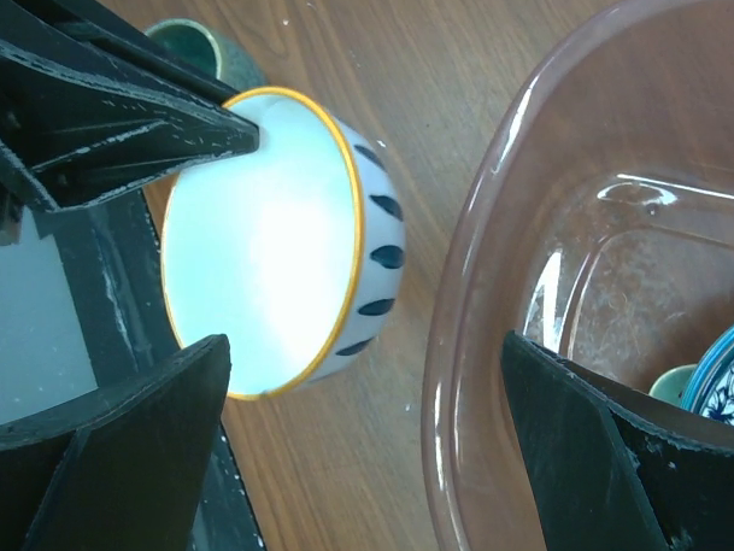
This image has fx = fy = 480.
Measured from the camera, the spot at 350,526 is 0.371 meters away.
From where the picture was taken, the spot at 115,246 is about 0.456 meters away.
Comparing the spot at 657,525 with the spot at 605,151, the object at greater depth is the spot at 605,151.
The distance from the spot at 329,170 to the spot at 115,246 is 0.351 meters.
